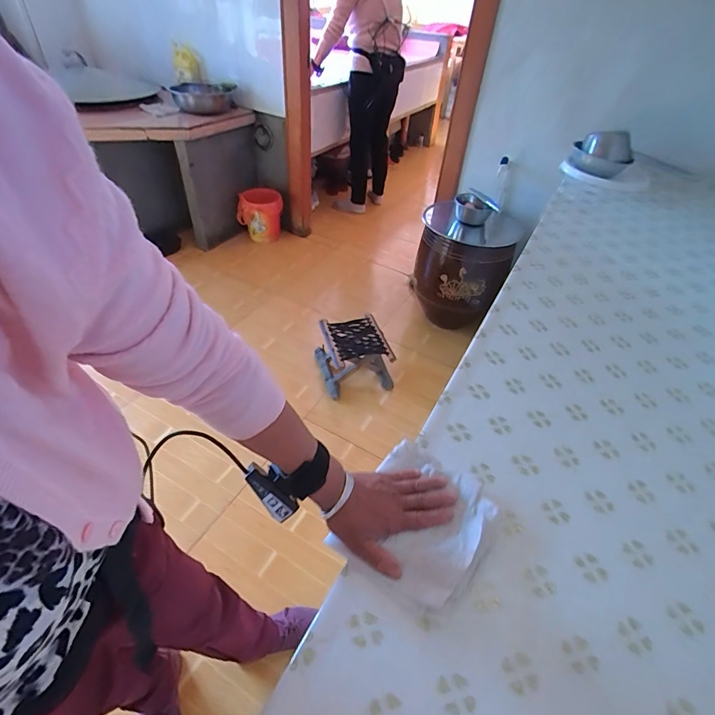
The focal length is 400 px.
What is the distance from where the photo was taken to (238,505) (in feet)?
4.22

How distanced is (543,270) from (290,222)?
6.540 ft

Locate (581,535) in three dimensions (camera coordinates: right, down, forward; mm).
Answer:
(277, 220, 496)

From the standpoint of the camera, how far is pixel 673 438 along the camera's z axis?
2.031 feet

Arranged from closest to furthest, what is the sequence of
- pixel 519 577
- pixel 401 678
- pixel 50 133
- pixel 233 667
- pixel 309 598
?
pixel 50 133
pixel 401 678
pixel 519 577
pixel 233 667
pixel 309 598

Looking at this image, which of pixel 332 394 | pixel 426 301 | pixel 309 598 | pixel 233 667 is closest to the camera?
pixel 233 667

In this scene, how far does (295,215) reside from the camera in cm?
263.7

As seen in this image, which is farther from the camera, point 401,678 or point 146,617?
point 146,617

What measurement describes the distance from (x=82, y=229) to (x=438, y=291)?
1.73m

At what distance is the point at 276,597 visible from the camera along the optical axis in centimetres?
111.6

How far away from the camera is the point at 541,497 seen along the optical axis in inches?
20.80

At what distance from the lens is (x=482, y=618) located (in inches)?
16.52

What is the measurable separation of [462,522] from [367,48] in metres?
2.60

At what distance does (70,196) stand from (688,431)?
0.81 m

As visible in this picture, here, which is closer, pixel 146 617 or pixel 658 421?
pixel 146 617

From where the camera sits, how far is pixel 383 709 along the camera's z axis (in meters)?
0.37

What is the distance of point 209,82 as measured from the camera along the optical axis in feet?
7.21

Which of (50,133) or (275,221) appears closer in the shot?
(50,133)

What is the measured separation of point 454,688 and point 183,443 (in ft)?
4.01

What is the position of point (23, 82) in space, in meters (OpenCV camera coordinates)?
(-0.129, -0.106, 0.155)

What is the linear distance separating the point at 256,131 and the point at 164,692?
2.44 metres

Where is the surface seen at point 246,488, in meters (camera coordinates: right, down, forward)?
(-0.361, 0.427, 1.304)

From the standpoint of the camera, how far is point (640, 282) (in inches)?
36.45
